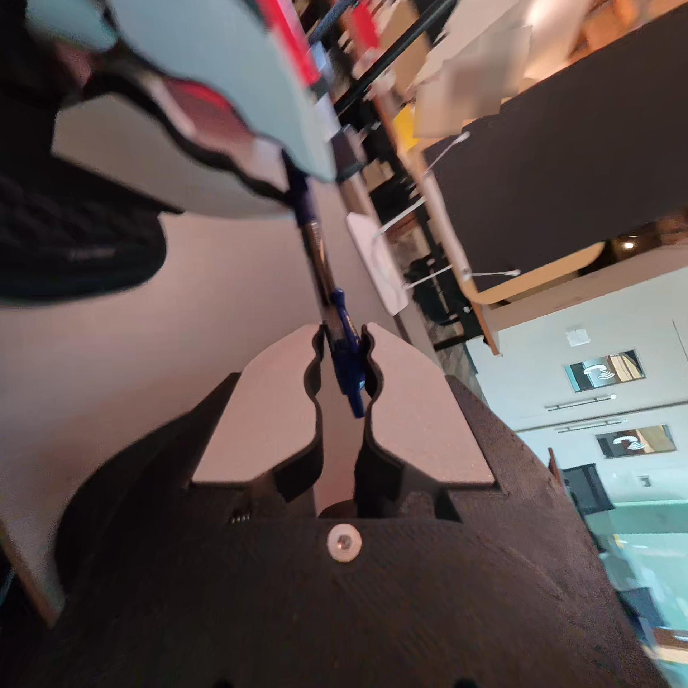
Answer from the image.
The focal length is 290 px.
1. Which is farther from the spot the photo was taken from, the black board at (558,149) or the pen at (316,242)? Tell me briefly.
The black board, by depth.
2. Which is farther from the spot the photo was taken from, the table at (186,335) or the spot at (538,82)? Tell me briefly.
The spot at (538,82), by depth.
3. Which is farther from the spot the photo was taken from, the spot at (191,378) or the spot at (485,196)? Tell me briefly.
The spot at (485,196), by depth.
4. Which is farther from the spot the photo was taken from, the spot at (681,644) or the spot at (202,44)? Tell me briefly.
The spot at (681,644), by depth.
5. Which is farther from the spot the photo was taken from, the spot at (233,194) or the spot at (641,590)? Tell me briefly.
The spot at (641,590), by depth.
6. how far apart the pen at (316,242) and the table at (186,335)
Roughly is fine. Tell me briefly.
Just about 15 cm.
